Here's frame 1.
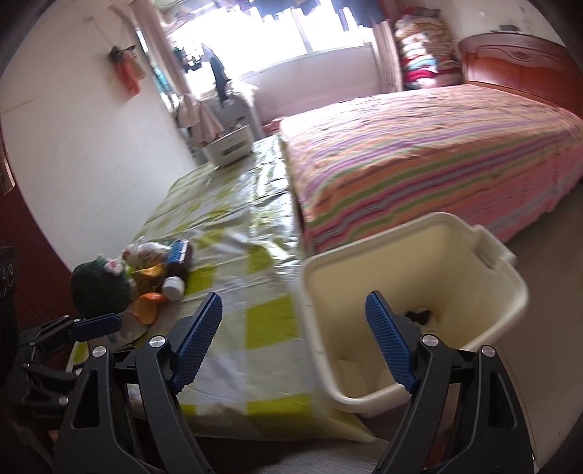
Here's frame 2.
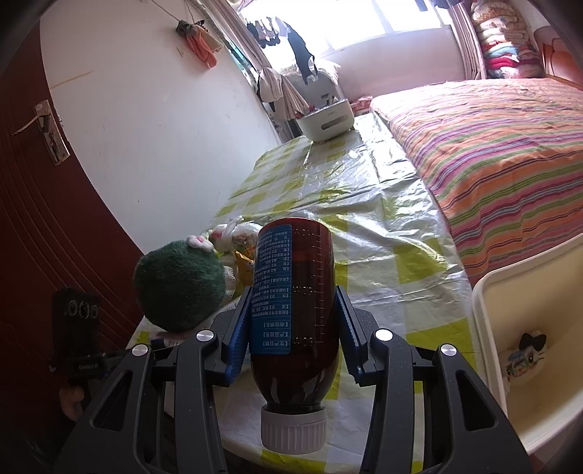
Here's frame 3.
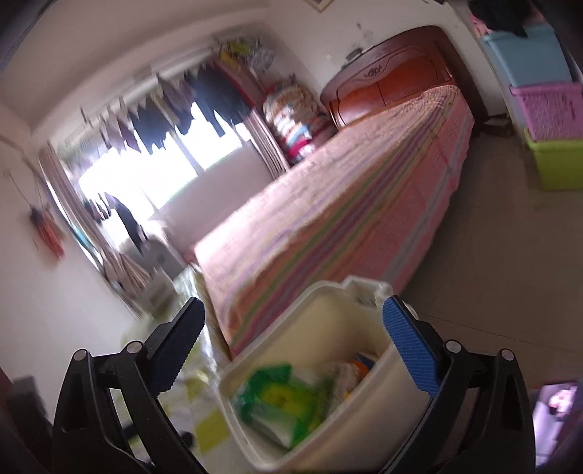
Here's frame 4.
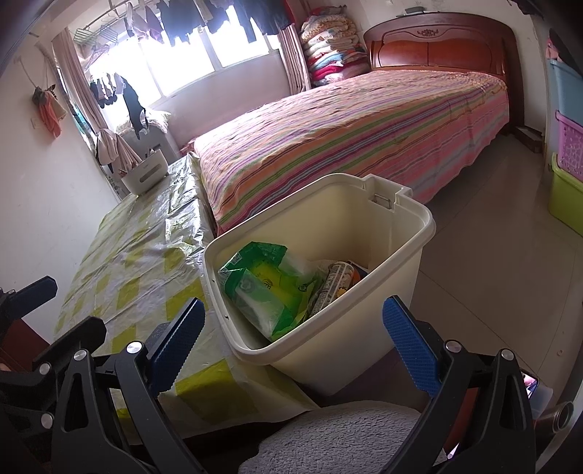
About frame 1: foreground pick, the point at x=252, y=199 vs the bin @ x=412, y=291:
bin @ x=412, y=291
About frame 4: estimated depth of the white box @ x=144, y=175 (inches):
28.3
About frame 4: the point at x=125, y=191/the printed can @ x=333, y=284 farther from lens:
point at x=125, y=191
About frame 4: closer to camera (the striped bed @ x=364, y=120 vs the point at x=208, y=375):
point at x=208, y=375
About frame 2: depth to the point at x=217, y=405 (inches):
6.8
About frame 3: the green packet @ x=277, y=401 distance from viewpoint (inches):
8.2
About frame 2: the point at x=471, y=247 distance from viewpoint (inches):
10.9
